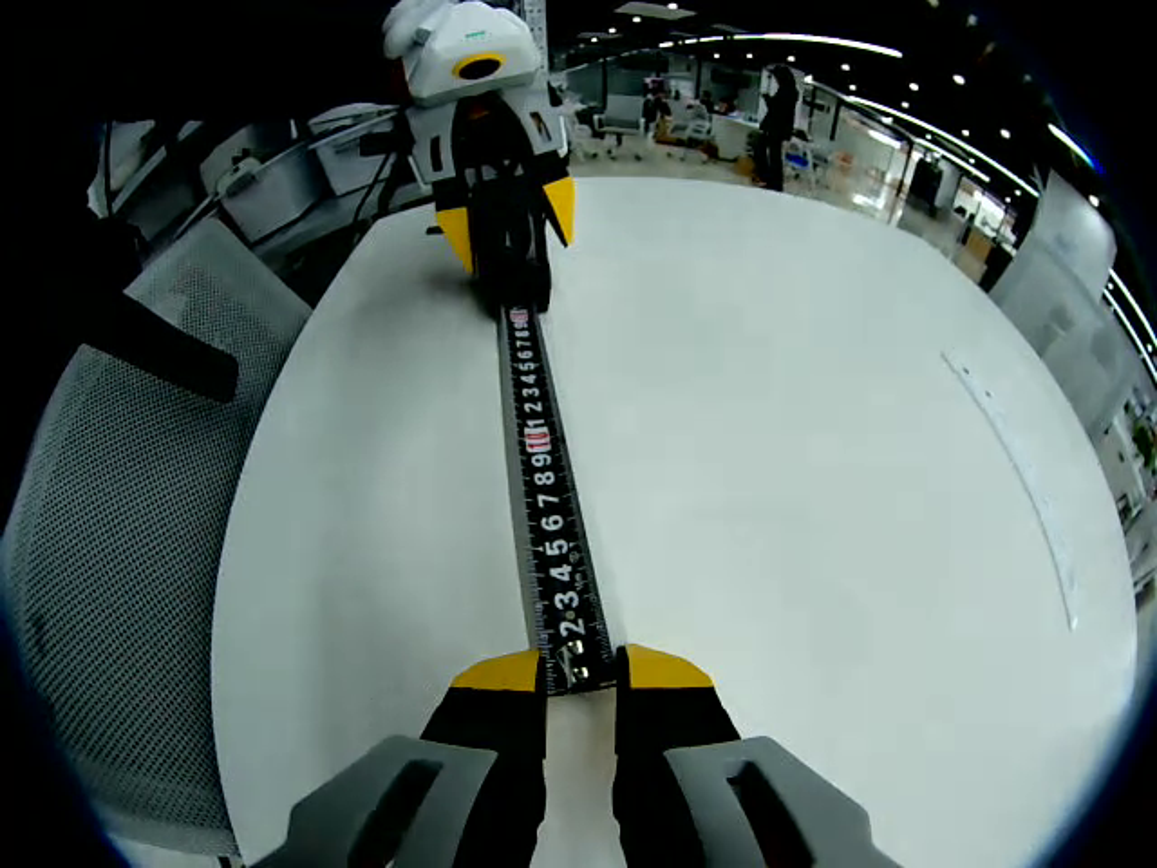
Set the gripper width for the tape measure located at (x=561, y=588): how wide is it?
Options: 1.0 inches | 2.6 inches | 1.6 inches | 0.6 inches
1.0 inches
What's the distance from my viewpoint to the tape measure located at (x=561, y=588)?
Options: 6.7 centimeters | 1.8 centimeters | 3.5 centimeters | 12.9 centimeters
12.9 centimeters
